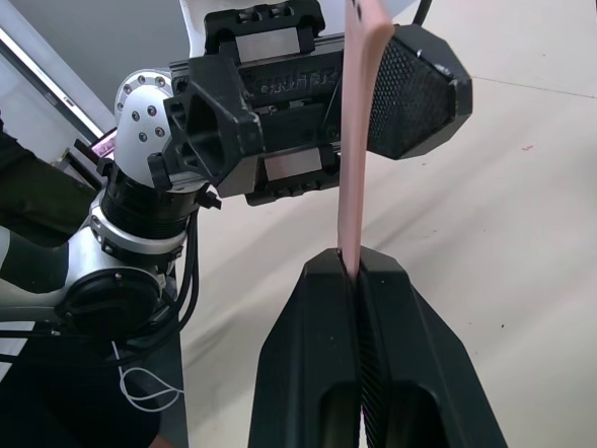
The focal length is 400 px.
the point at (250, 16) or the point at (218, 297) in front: The point at (250, 16)
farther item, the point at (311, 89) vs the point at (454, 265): The point at (454, 265)
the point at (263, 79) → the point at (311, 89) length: 1.5 centimeters
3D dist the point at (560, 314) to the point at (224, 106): 21.1 centimeters
